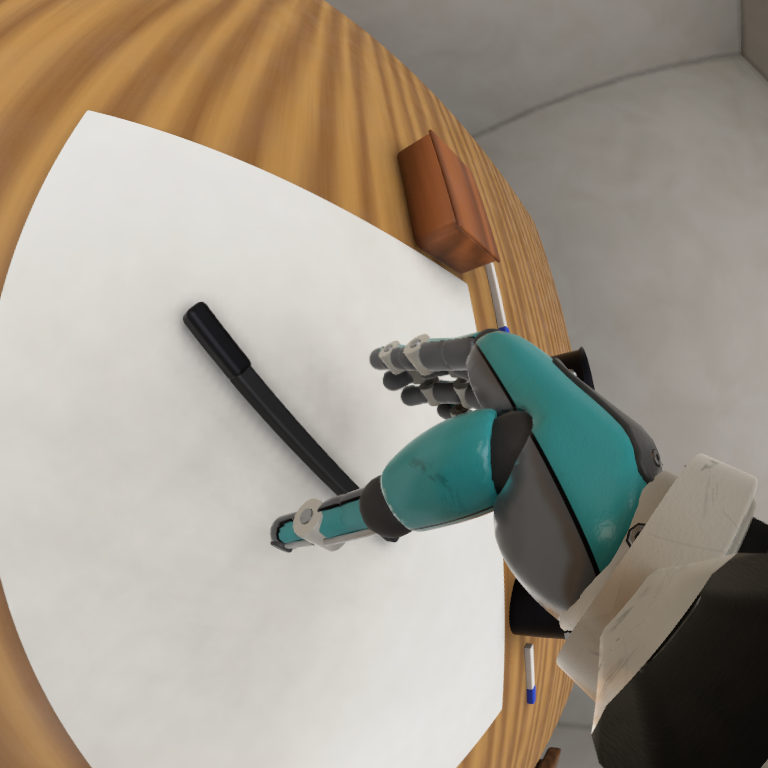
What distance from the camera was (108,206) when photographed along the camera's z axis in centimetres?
9.2

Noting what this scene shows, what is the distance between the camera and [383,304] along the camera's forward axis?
0.728ft

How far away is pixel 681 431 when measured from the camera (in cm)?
115.0

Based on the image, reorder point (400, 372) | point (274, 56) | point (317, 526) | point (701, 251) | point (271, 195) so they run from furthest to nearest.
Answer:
point (701, 251) > point (274, 56) > point (271, 195) > point (400, 372) > point (317, 526)

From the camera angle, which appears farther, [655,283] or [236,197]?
[655,283]

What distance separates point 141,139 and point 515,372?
18.9 centimetres

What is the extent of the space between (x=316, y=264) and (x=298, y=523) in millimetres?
146

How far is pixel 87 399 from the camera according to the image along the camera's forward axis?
83 mm

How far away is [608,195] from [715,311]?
85.2 centimetres

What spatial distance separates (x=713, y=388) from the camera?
41.14 inches

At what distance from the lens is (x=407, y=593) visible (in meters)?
0.183

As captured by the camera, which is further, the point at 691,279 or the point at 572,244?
the point at 572,244

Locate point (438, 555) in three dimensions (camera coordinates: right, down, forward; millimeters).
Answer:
(38, 121, 215)

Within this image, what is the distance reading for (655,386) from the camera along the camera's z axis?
1.254m

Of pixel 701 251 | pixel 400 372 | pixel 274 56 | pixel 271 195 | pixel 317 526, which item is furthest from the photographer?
pixel 701 251

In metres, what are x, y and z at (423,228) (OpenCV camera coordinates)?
(0.034, -0.135, 0.270)

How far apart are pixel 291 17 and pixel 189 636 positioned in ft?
1.771

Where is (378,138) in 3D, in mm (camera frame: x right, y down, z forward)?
(-6, -250, 281)

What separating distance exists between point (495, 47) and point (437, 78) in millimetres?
419

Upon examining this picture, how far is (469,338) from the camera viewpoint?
0.092 m

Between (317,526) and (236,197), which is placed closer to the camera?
(317,526)

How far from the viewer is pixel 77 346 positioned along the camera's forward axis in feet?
0.270

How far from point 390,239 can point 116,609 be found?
0.277 metres
